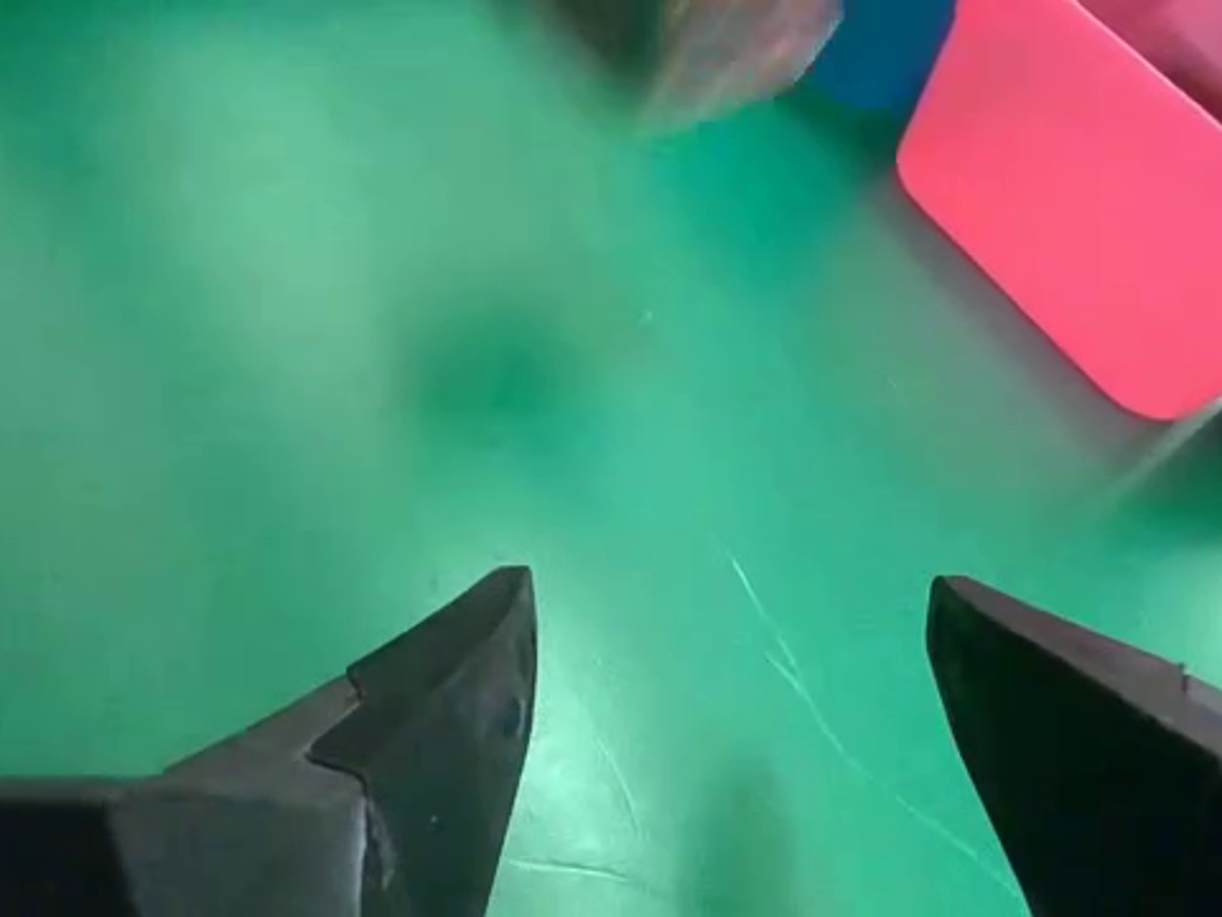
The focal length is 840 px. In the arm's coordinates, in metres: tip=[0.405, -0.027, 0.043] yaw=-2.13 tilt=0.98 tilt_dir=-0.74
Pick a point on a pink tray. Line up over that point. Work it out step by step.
Pink tray: pixel (1164, 253)
Spot straight below the gripper: (662, 707)
Offset right in the picture: about 0.109 m
Offset up in the picture: about 0.103 m
Picture right, in the arm's axes = (cos(yaw), sin(yaw)) = (cos(-2.13), sin(-2.13)) = (-0.531, -0.848)
Picture up, in the arm's axes = (-sin(yaw), cos(yaw)) = (0.848, -0.531)
Move = offset right * picture right + offset up * picture up = 0.109 * (-0.531, -0.848) + 0.103 * (0.848, -0.531) = (0.029, -0.147) m
New position = tip + move = (0.405, -0.027) + (0.029, -0.147) = (0.434, -0.174) m
Distance to move = sqrt(0.029^2 + (-0.147)^2) = 0.150 m
Lined up before moving (within 0.02 m)? 0.150 >= 0.02, so no
